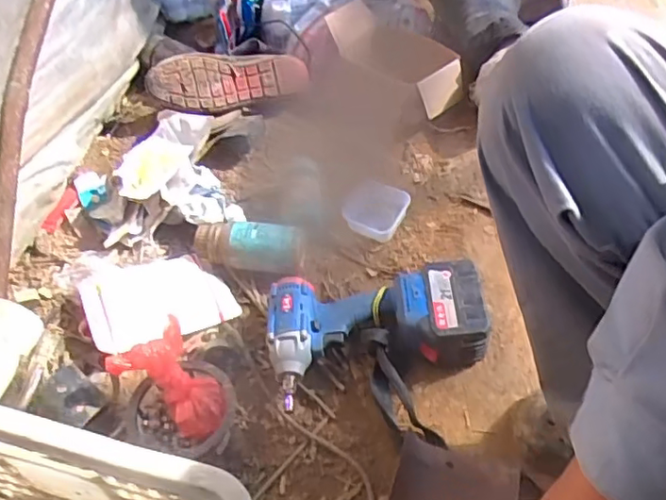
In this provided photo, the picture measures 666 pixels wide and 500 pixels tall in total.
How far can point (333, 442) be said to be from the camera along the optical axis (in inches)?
27.88

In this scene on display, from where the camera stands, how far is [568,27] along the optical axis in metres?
0.407

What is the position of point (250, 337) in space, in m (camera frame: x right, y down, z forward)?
(-0.110, 0.116, 0.800)

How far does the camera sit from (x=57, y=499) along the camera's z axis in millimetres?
568

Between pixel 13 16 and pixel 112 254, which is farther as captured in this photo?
pixel 112 254

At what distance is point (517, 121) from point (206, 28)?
1.048 metres

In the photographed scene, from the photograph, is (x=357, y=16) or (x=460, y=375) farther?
(x=357, y=16)

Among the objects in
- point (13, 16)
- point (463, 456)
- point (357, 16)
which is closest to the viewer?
point (463, 456)

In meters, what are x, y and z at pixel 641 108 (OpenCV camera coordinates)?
(0.194, -0.089, 0.379)

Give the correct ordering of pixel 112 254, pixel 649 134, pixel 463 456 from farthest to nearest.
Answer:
pixel 112 254 > pixel 463 456 > pixel 649 134

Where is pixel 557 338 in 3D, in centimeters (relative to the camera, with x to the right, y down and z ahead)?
(20.0, 7.9, 53.6)

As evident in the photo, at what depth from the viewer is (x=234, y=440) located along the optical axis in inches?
27.95

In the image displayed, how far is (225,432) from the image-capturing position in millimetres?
673

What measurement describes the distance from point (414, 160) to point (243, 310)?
0.375 m

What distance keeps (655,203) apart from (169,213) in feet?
2.239

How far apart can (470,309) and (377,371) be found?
133mm

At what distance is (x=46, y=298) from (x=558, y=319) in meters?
0.660

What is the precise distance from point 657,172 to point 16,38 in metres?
0.786

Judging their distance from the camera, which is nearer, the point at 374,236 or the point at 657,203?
the point at 657,203

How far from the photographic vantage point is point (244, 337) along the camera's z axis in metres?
0.797

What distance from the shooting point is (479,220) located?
0.883 metres

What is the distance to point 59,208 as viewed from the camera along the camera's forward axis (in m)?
0.932

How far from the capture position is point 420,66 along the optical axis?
3.608 feet
